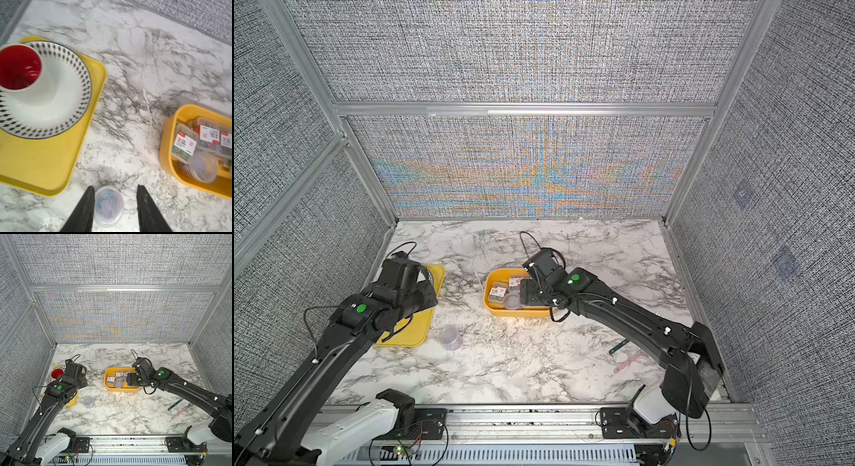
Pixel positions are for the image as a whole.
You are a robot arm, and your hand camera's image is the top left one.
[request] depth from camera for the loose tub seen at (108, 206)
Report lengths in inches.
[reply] Its depth is about 8.9 in.
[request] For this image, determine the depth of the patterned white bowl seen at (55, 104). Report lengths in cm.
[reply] It's about 28.6 cm away.
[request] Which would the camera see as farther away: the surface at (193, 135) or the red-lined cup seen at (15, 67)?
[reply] Probably the surface at (193, 135).
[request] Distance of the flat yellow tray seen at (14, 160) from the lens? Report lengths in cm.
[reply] I'd estimate 25.4 cm.
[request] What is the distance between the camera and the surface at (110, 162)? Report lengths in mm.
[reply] 290 mm.
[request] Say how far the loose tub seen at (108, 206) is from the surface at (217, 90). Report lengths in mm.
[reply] About 418 mm, straight-line.
